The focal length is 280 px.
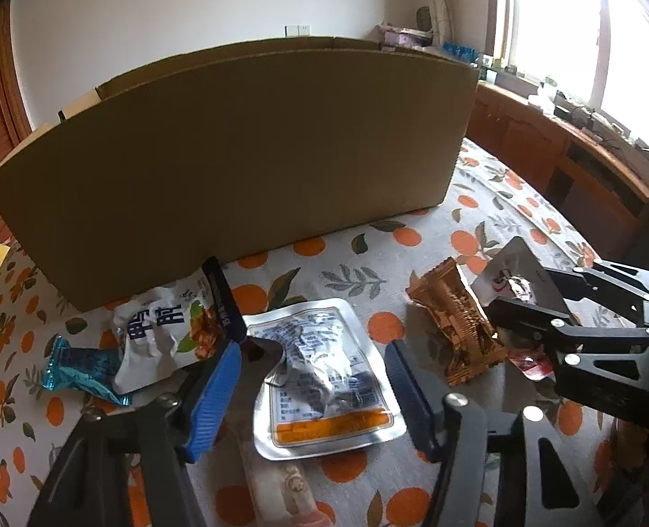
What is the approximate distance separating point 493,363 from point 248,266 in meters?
0.155

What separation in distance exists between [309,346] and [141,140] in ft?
0.393

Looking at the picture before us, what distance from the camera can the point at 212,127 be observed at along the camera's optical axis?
10.4 cm

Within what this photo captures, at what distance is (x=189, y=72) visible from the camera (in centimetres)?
8.1

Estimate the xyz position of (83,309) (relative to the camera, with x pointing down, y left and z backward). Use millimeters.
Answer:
(30, 169, -139)

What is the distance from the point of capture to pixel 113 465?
4.6 centimetres

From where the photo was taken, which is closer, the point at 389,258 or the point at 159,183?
the point at 159,183

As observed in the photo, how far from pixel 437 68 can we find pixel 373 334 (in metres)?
0.157

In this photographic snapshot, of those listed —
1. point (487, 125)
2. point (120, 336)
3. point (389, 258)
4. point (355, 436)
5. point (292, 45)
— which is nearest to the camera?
point (355, 436)

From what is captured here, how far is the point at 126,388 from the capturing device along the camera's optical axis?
106mm

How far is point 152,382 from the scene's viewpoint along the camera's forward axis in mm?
112

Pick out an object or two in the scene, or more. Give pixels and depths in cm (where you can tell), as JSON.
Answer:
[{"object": "pale wrapped bar", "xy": [285, 493], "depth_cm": 7.8}, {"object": "dark stick pack", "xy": [227, 303], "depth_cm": 13.2}, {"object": "teal wrapper", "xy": [77, 371]}, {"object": "orange strip", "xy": [335, 427], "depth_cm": 9.8}, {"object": "white pouch", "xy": [159, 335], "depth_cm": 11.8}, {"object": "large open cardboard box", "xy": [236, 163], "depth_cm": 12.4}]

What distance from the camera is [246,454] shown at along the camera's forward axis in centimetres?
8.9

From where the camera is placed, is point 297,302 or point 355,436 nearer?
point 355,436

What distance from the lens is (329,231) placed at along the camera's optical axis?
0.191 meters

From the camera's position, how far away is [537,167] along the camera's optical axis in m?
0.935

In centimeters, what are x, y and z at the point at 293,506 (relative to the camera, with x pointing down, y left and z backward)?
(9.4, 1.1, -7.6)

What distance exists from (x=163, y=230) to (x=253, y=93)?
85 mm
